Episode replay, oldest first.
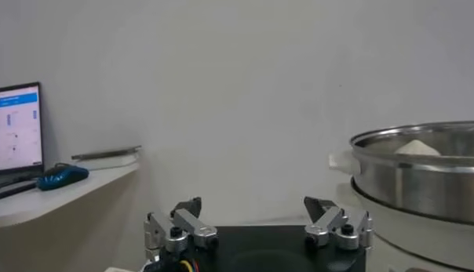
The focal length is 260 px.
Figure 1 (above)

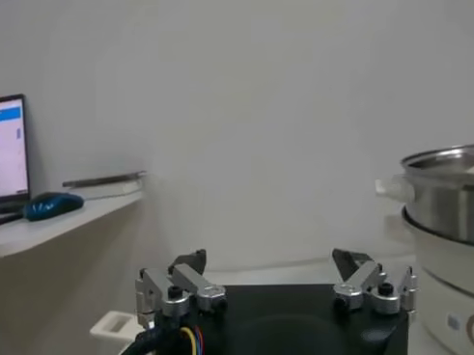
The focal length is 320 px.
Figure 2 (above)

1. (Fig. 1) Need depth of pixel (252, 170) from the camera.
Roughly 27.3in.
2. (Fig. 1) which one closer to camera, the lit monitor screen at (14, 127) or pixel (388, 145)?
Pixel (388, 145).
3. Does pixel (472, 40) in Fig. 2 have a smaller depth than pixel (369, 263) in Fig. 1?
No.
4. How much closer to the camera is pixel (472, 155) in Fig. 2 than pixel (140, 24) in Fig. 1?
8.0in.
